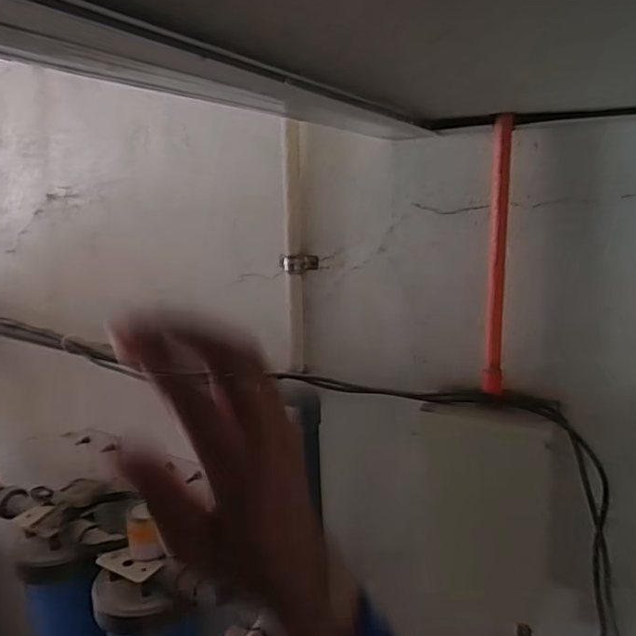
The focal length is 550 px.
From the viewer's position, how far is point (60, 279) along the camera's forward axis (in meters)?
1.16

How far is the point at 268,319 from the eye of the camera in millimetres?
873

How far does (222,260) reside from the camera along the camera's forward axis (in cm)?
93.4

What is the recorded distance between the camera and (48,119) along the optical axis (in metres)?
1.09

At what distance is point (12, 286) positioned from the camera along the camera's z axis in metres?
1.27

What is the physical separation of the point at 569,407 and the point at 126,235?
2.819 ft

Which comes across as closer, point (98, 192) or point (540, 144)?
point (540, 144)

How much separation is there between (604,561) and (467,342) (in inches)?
11.81

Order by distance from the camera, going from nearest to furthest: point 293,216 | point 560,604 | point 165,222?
point 560,604 → point 293,216 → point 165,222

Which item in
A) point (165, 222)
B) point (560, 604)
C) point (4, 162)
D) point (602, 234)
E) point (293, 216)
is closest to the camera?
point (602, 234)

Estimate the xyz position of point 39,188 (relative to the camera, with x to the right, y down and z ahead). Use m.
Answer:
(-0.573, -0.267, 1.149)

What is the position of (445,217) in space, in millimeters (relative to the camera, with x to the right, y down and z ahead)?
(165, -130, 701)

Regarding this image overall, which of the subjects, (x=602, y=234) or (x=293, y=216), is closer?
(x=602, y=234)

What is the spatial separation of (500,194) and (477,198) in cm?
3.8

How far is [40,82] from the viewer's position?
3.571 ft

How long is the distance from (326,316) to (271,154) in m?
0.26

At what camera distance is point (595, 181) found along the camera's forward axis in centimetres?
60.5

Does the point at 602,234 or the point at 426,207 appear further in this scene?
the point at 426,207

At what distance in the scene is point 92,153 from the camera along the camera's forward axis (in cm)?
105.4

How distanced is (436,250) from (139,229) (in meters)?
0.60

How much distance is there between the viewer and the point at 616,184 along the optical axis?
1.920 feet

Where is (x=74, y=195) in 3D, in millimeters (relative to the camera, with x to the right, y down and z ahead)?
(-476, -241, 1090)

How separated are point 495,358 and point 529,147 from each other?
0.26m
